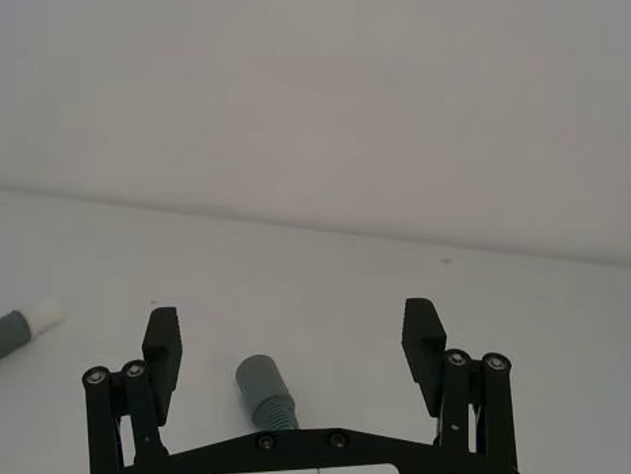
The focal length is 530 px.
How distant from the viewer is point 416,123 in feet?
1.693

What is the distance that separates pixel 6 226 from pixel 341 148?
0.352 meters

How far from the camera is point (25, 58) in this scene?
520 mm

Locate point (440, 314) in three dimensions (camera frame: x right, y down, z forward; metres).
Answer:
(0.104, 0.065, 0.460)

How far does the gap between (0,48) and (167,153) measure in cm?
20.1

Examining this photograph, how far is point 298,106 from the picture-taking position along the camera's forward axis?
51.8 cm

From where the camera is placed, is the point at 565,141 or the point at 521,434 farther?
the point at 565,141

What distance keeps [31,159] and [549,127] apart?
0.550 meters

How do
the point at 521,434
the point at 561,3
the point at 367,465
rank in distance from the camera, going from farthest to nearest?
1. the point at 561,3
2. the point at 521,434
3. the point at 367,465

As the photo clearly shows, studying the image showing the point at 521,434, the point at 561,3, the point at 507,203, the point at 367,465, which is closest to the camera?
the point at 367,465

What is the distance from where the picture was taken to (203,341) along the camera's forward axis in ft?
1.337

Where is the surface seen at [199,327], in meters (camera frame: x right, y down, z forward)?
(-0.092, 0.071, 0.420)

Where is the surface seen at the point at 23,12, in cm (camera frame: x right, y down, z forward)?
(-28.9, -22.2, 49.2)

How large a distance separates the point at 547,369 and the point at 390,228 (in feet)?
0.718

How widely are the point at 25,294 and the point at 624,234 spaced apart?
1.877ft

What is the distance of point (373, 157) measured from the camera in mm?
541

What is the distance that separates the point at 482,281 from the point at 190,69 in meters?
0.344

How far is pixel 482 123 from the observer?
50.8 cm

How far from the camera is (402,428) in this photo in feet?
1.185

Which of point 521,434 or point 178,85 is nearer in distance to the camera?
point 521,434

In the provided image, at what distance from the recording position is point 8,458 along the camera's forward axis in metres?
0.311

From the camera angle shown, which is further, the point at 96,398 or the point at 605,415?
the point at 605,415

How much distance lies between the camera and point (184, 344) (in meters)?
0.403
